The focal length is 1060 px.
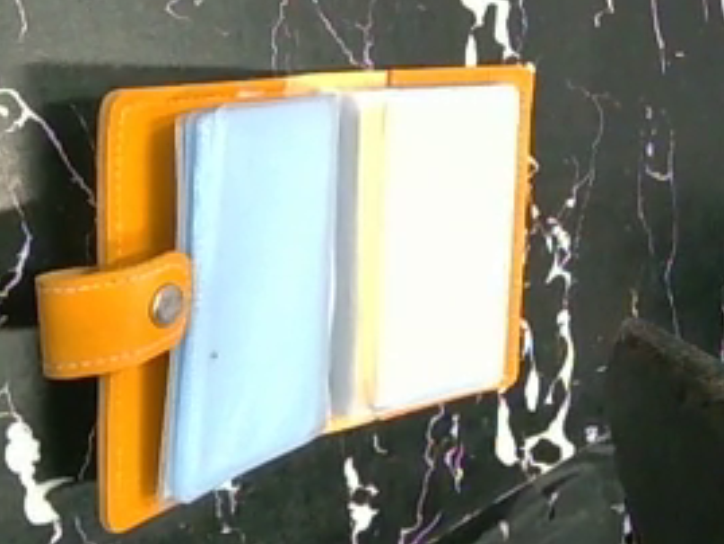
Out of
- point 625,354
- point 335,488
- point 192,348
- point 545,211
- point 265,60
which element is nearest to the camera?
point 625,354

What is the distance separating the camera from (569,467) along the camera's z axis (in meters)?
0.397

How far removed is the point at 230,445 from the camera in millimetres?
260

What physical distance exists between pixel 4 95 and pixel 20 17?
0.018m

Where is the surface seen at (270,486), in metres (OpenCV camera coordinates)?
(-0.026, 0.060, 0.303)

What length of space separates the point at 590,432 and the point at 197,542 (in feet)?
0.551

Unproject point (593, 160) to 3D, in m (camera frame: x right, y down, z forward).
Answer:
(0.079, -0.039, 0.364)

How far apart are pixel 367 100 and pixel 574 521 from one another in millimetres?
202

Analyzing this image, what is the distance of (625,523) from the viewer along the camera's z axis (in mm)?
429

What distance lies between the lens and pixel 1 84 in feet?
0.745

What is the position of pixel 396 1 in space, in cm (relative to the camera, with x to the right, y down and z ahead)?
(1.0, -7.6, 29.3)

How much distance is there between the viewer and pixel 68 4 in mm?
232

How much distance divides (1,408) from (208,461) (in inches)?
1.99

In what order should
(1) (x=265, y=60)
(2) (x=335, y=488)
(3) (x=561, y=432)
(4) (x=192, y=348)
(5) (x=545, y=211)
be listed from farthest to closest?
(3) (x=561, y=432) → (5) (x=545, y=211) → (2) (x=335, y=488) → (1) (x=265, y=60) → (4) (x=192, y=348)

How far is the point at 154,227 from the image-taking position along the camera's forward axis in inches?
9.24

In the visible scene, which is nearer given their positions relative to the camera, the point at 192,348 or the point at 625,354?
the point at 625,354

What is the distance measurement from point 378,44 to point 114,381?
12.0 cm

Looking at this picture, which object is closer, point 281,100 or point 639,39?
point 281,100

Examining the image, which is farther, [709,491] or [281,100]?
[281,100]

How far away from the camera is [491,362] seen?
332mm

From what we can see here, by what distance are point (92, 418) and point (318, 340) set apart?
0.062 m

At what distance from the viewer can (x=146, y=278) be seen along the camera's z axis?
0.221m

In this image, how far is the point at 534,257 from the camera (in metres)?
0.356
